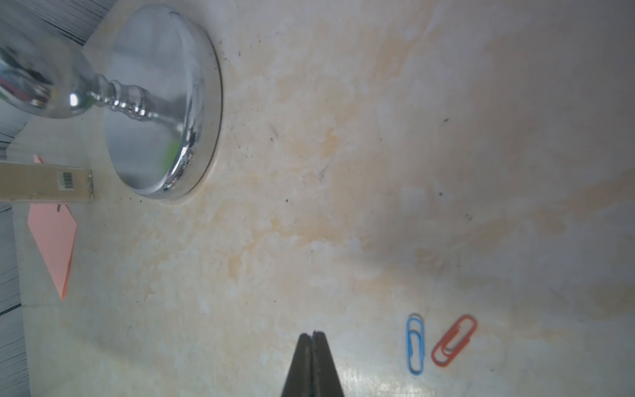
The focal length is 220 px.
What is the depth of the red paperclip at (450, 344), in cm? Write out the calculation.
Physical size ≈ 2.8 cm
Edge pixels: (435, 363), (474, 317)
Apparent size = √((474 - 435)² + (363 - 317)²) = 60 px
Distance = focal length · physical size / apparent size = 220 · 2.8 / 60 = 10.3 cm
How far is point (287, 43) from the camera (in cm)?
14.1
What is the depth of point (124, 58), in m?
0.194
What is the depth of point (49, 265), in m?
0.399
